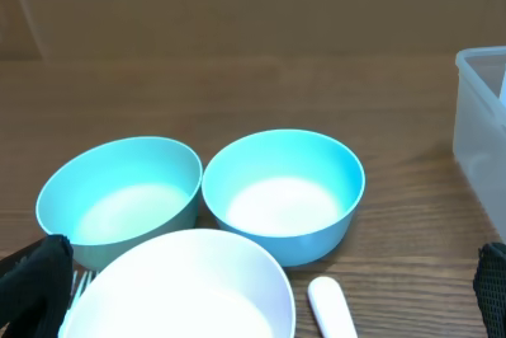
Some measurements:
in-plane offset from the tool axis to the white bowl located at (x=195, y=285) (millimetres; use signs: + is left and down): [51, 143]
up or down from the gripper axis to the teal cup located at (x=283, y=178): down
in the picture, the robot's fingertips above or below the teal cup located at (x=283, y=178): below
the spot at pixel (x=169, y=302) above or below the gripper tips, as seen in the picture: below
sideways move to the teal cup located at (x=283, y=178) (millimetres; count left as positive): -6
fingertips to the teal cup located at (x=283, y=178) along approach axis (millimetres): 232
